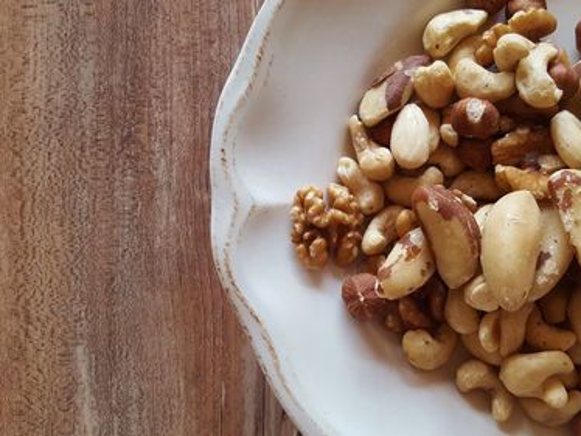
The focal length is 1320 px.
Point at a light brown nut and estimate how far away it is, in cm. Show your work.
Position in the image: (511, 249)
Edge pixels: (505, 309), (518, 191)
Apparent span = sqrt((518 - 505)**2 + (309 - 191)**2) = 119 px
Actual span ~ 3.7 cm
Depth = focal length * actual span / apparent span = 1320 * 3.7 / 119 = 41.0 cm
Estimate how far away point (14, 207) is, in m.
0.486
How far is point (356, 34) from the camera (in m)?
0.448
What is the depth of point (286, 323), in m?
0.432
